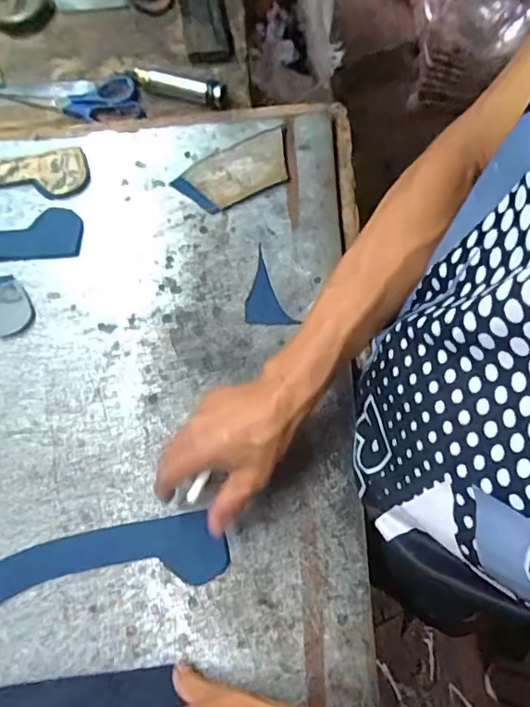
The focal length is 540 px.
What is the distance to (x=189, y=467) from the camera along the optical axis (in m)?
0.438

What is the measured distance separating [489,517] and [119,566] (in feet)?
1.124

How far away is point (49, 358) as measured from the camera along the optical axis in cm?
57.0

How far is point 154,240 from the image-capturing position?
60.9 cm

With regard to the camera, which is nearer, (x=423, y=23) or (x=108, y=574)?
(x=108, y=574)

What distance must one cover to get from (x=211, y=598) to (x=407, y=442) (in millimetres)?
241

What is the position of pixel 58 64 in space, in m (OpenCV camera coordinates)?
(-0.249, -0.351, 0.748)

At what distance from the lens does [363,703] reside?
0.416 metres

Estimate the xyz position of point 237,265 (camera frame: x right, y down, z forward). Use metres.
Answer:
(-0.024, -0.086, 0.586)

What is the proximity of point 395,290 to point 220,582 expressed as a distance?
0.298m

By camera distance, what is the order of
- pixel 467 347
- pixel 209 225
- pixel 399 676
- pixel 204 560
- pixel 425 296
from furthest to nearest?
pixel 399 676 → pixel 209 225 → pixel 204 560 → pixel 425 296 → pixel 467 347

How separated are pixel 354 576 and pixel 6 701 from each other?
295mm

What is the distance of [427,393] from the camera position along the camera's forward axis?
0.342m

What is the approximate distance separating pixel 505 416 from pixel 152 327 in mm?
383

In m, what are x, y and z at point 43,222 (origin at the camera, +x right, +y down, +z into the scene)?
(-0.233, -0.133, 0.628)

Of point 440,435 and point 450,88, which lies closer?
point 440,435

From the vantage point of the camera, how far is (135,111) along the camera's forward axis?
69.7 centimetres

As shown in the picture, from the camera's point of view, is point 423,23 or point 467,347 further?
point 423,23

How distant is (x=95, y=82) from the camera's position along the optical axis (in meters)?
0.719

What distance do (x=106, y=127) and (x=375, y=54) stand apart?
144.6 cm

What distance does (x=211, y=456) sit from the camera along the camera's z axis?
43.4 cm

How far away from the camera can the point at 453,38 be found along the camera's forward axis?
1.563m

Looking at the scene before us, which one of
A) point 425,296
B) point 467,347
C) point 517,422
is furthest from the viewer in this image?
point 425,296
